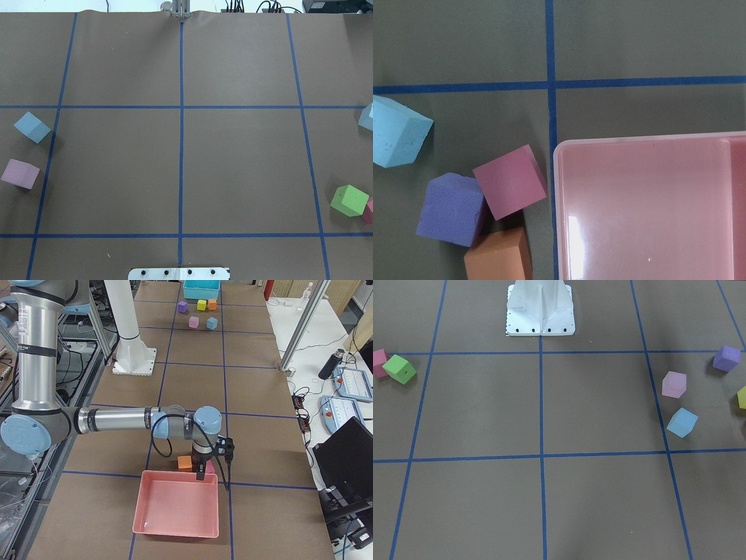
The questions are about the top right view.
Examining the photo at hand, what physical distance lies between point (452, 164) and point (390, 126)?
8.5cm

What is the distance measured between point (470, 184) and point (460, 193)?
0.94 inches

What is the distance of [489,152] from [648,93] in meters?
0.218

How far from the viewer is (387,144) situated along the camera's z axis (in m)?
0.283

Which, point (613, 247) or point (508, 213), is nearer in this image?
point (508, 213)

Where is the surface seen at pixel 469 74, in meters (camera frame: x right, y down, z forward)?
(-0.114, -0.081, 0.338)

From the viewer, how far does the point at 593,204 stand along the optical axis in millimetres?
346

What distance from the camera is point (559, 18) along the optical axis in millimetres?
341

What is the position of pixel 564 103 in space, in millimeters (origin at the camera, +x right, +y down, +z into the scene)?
(7, -45, 343)

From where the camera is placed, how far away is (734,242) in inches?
13.70

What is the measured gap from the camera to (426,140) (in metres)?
0.339

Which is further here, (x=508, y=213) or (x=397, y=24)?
(x=397, y=24)

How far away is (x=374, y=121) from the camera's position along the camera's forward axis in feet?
0.920

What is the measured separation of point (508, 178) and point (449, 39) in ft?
0.635

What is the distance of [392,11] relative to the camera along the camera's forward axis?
1.091ft

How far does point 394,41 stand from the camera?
0.334 metres

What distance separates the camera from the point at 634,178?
347mm

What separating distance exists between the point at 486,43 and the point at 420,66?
88mm

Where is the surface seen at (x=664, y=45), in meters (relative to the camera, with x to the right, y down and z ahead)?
(0.135, -0.120, 0.346)

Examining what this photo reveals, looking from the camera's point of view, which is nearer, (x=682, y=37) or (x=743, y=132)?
(x=743, y=132)

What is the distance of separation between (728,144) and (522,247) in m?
0.290
